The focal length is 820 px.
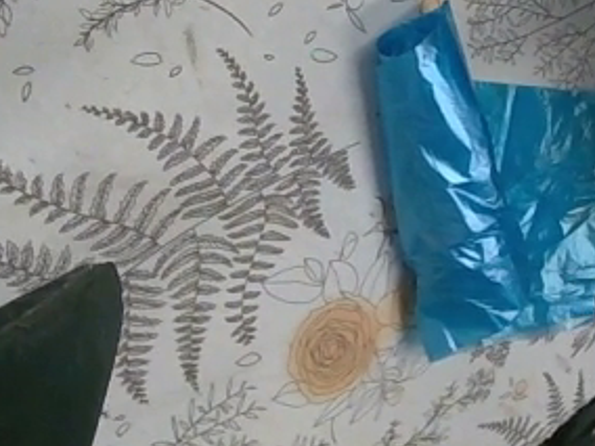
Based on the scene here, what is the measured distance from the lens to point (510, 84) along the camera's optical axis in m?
0.314

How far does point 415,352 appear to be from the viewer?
1.084 feet

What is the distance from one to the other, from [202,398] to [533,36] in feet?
0.605

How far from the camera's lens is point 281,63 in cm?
25.8

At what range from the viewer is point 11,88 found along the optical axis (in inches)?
8.61

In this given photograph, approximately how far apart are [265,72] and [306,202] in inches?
1.88

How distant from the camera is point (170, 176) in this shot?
0.822 ft

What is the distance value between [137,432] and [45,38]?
12.7 cm

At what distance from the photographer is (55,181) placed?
23.2cm

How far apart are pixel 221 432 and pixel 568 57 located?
201 millimetres

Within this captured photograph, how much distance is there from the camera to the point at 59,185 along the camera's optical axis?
0.765 ft

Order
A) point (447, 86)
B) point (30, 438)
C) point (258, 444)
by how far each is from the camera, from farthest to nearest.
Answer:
point (258, 444) → point (447, 86) → point (30, 438)

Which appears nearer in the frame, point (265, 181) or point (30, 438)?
point (30, 438)

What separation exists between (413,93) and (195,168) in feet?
0.245

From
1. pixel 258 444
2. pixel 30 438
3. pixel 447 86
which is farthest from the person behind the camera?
pixel 258 444

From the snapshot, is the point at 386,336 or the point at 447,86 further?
the point at 386,336

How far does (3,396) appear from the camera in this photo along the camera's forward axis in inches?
4.21

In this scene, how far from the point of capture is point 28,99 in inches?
8.73

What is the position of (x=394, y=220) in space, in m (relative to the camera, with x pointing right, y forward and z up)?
(0.037, 0.304, 0.001)

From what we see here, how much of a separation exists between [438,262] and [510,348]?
0.293 ft

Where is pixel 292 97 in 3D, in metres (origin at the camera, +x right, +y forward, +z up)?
(-0.001, 0.265, 0.041)

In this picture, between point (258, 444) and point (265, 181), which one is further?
point (258, 444)

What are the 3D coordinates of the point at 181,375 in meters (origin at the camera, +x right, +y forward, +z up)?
(-0.037, 0.274, -0.049)
